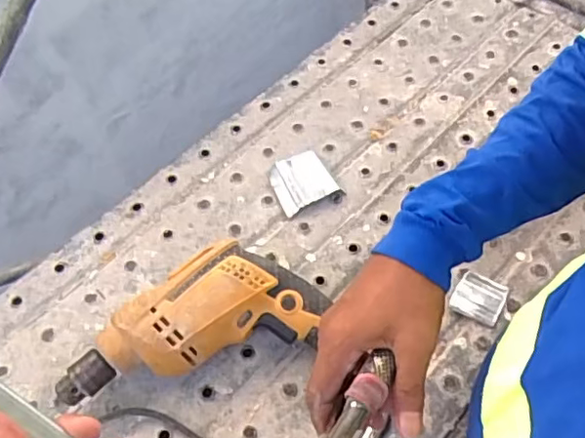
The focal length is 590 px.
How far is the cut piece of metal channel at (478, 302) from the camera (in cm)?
57.2
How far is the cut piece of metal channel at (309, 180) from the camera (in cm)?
64.0
